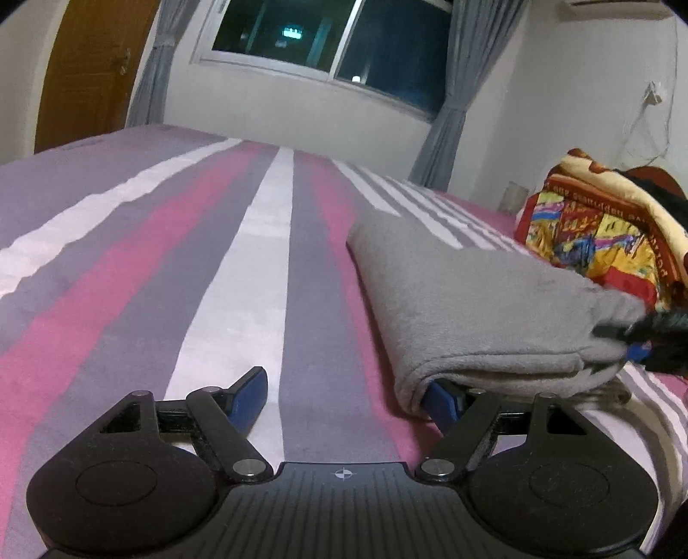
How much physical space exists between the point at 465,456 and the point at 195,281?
0.19 meters

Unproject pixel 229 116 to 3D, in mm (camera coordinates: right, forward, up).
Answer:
(-668, 1605, 1132)

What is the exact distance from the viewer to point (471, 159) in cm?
200.0

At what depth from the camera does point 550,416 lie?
7.8cm

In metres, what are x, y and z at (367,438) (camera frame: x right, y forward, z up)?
(0.012, 0.136, -0.060)

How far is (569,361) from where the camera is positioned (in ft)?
0.47

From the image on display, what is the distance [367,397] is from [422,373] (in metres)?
0.04

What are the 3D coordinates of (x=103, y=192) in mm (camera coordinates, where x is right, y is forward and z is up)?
(-285, 289, 135)

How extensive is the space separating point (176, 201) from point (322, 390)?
11.71 inches

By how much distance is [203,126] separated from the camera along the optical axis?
159.2cm

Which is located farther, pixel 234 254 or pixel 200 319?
pixel 234 254

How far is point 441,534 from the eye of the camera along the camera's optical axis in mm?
43

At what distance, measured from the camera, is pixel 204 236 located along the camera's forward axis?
0.27 meters

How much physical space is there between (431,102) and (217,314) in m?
2.24

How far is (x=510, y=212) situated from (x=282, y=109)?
148.4 cm

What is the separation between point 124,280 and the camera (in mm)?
174

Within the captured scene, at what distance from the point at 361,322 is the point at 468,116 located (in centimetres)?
226.5

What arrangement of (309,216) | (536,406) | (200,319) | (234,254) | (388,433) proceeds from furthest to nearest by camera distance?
(309,216) → (234,254) → (200,319) → (388,433) → (536,406)

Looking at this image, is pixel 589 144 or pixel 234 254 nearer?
pixel 234 254

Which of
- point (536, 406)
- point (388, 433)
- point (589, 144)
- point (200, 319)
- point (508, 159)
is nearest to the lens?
point (536, 406)

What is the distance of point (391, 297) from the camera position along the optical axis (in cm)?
19.3

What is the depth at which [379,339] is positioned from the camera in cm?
20.9

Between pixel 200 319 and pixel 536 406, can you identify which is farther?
pixel 200 319
